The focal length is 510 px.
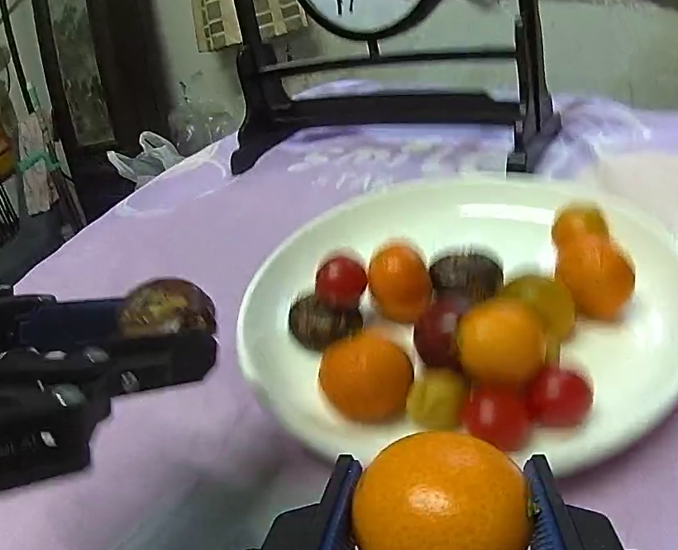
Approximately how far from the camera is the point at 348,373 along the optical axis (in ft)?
0.718

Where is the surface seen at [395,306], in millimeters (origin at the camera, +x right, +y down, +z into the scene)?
(31, 17, 275)

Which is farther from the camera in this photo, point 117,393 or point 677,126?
point 677,126

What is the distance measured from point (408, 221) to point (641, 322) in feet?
0.591

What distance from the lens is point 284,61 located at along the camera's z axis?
1.355m

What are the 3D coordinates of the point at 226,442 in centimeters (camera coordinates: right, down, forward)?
(-6.2, 8.6, 25.6)

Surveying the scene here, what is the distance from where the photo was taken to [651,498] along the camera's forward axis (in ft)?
0.538

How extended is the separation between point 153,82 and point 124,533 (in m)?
1.664

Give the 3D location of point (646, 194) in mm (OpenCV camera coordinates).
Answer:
(234, -70, 343)

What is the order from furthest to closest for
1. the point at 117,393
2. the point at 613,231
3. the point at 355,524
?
the point at 613,231
the point at 117,393
the point at 355,524

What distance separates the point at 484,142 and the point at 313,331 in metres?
0.326

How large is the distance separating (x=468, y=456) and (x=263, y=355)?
0.183 metres

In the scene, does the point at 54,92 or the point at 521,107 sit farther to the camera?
the point at 54,92

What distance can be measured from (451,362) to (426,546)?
0.476 ft

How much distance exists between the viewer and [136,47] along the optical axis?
57.94 inches

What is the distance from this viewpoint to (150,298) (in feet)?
0.572

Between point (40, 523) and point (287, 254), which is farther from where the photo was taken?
point (287, 254)

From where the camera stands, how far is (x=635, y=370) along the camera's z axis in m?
0.215

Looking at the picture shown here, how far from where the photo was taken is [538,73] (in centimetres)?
43.0

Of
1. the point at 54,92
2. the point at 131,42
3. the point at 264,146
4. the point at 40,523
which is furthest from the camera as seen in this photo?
the point at 54,92

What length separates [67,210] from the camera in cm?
184.4

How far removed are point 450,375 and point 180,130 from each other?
1.634 metres

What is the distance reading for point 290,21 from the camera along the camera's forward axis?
1.174 meters
